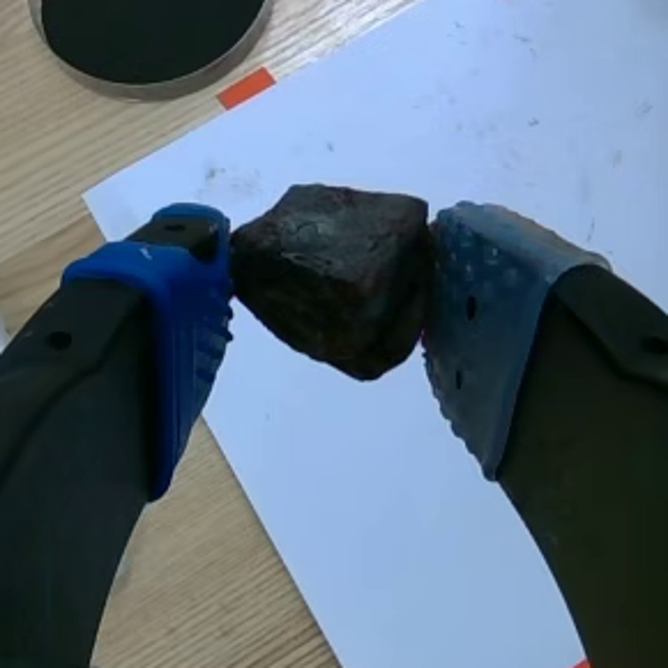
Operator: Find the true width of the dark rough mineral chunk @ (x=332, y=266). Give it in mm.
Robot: Roughly 31 millimeters.
